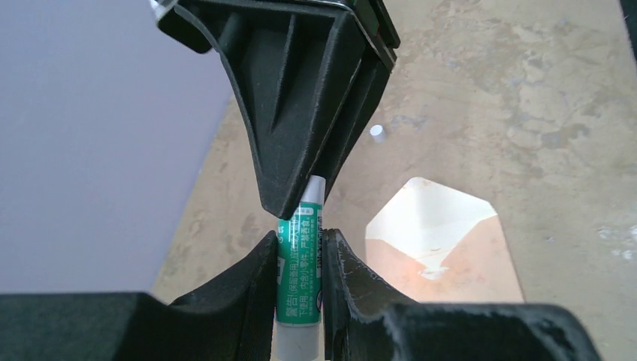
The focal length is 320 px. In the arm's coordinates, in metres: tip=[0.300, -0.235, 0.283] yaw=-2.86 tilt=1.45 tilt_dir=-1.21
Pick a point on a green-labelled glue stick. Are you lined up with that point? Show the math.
Green-labelled glue stick: at (303, 289)
Going straight down, the gripper lands at: (306, 236)
Gap right in the image: about 0.008 m
Gap up in the image: about -0.028 m
Image right, in the arm's axes = (cos(yaw), sin(yaw)) = (cos(-2.86), sin(-2.86)) = (-0.961, -0.278)
Image up, in the arm's axes = (-sin(yaw), cos(yaw)) = (0.278, -0.961)
Move = gap right * image right + gap up * image up = 0.008 * (-0.961, -0.278) + (-0.028) * (0.278, -0.961) = (-0.015, 0.025) m
Goal = tip + move = (0.300, -0.235) + (-0.015, 0.025) = (0.285, -0.210) m
Distance to move = sqrt((-0.015)^2 + 0.025^2) = 0.029 m
Lined up (within 0.02 m)? 0.029 >= 0.02, so no
